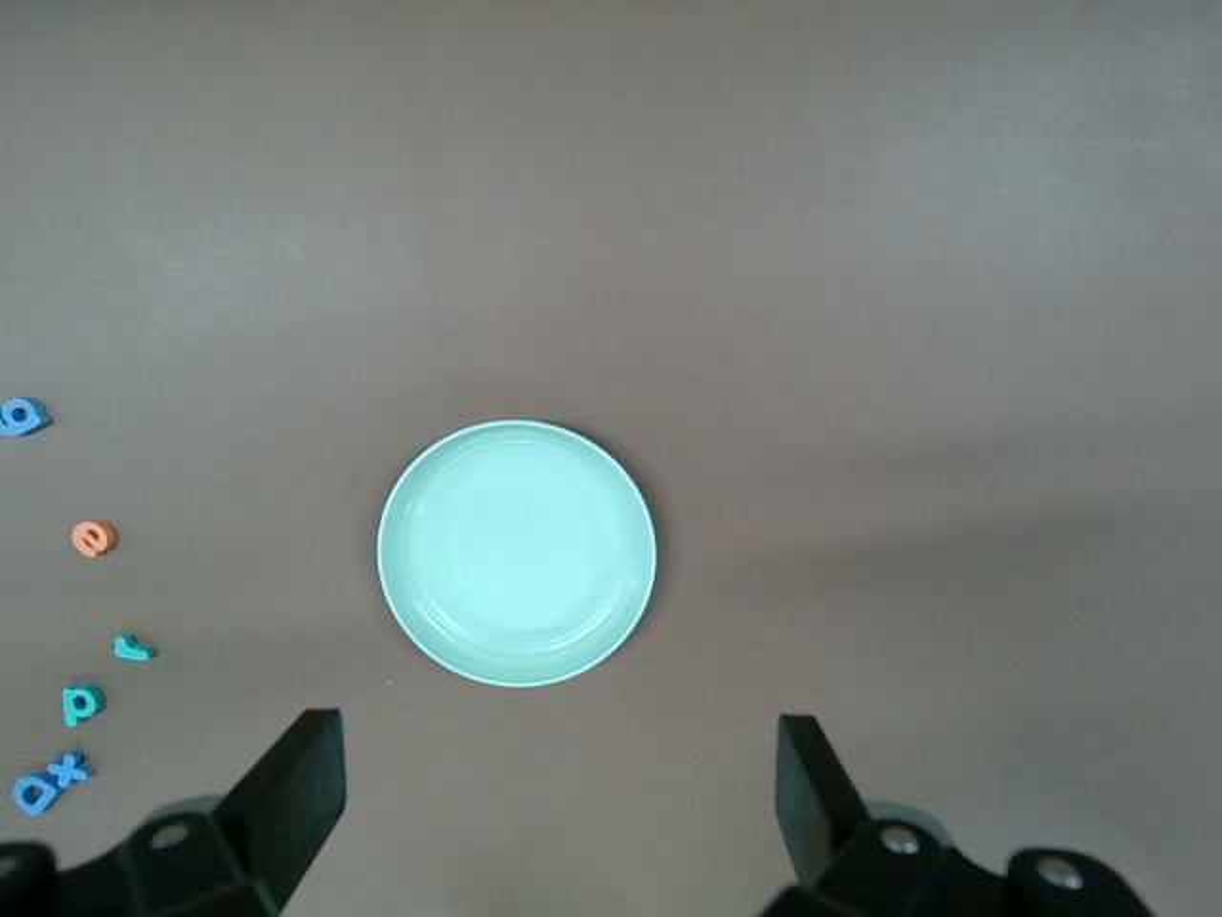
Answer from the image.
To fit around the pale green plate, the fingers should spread 20 cm.
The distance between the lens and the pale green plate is 55 cm.
